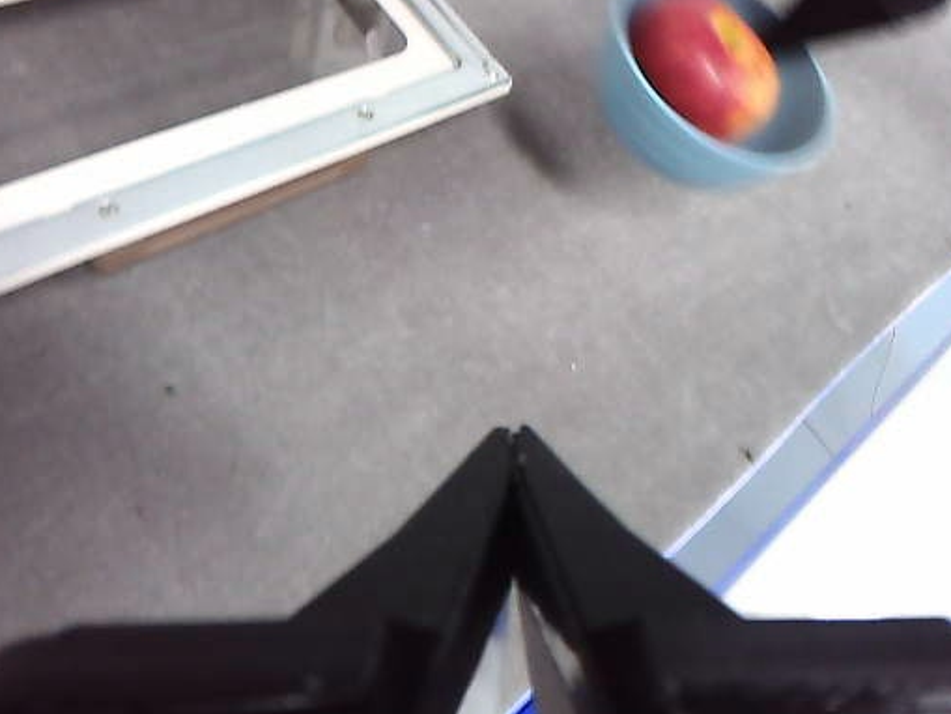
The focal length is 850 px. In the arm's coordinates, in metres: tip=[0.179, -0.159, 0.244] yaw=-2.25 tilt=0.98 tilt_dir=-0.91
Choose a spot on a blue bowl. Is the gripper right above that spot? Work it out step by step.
Blue bowl: at (789, 142)
Spot straight below the gripper: (314, 706)
Offset right in the picture ~ 0.202 m
Offset up in the picture ~ 0.259 m
Picture right, in the arm's axes = (cos(yaw), sin(yaw)) = (cos(-2.25), sin(-2.25)) = (-0.628, -0.778)
Picture up, in the arm's axes = (-sin(yaw), cos(yaw)) = (0.778, -0.628)
Move = offset right * picture right + offset up * picture up = 0.202 * (-0.628, -0.778) + 0.259 * (0.778, -0.628) = (0.075, -0.320) m
Goal = tip + move = (0.179, -0.159) + (0.075, -0.320) = (0.254, -0.479) m
Distance to move = sqrt(0.075**2 + (-0.320)**2) = 0.329 m
Lined up (within 0.02 m)? 0.329 >= 0.02, so no
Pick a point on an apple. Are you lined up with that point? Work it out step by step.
Apple: at (697, 53)
Spot straight below the gripper: (314, 706)
Offset right in the picture ~ 0.141 m
Offset up in the picture ~ 0.284 m
Picture right, in the arm's axes = (cos(yaw), sin(yaw)) = (cos(-2.25), sin(-2.25)) = (-0.628, -0.778)
Picture up, in the arm's axes = (-sin(yaw), cos(yaw)) = (0.778, -0.628)
Move = offset right * picture right + offset up * picture up = 0.141 * (-0.628, -0.778) + 0.284 * (0.778, -0.628) = (0.132, -0.288) m
Goal = tip + move = (0.179, -0.159) + (0.132, -0.288) = (0.311, -0.447) m
Distance to move = sqrt(0.132**2 + (-0.288)**2) = 0.317 m
Lined up (within 0.02 m)? 0.317 >= 0.02, so no
